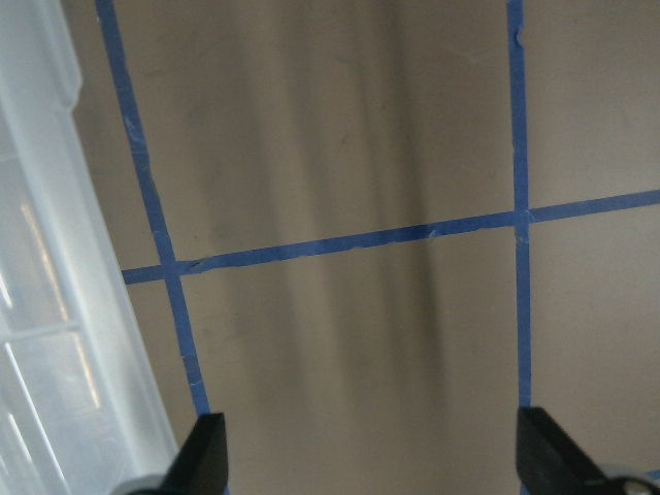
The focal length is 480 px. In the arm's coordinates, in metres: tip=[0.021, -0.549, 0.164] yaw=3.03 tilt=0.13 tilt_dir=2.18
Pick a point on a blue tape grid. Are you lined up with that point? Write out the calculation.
Blue tape grid: at (340, 241)
Spot straight below the gripper: (328, 281)
Offset right in the picture: about 0.009 m
Offset up in the picture: about 0.027 m
Picture right, in the arm's axes = (cos(yaw), sin(yaw)) = (cos(3.03), sin(3.03)) = (-0.994, 0.111)
Picture up, in the arm's axes = (-sin(yaw), cos(yaw)) = (-0.111, -0.994)
Move = offset right * picture right + offset up * picture up = 0.009 * (-0.994, 0.111) + 0.027 * (-0.111, -0.994) = (-0.012, -0.026) m
Goal = tip + move = (0.021, -0.549) + (-0.012, -0.026) = (0.009, -0.575) m
Length of the move = sqrt((-0.012)^2 + (-0.026)^2) = 0.029 m
Lined up (within 0.02 m)? 0.029 >= 0.02, so no
